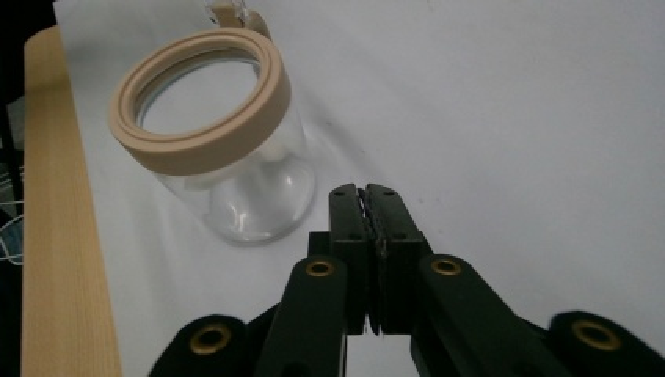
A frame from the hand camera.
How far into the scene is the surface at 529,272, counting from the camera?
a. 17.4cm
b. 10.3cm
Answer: a
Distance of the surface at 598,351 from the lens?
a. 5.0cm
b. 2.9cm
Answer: a
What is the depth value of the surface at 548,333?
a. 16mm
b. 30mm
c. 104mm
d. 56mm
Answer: d
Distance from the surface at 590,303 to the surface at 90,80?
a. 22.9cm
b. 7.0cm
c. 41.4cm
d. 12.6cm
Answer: c
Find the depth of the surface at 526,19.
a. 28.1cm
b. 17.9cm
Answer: a
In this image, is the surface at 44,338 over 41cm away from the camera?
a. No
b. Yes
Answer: a
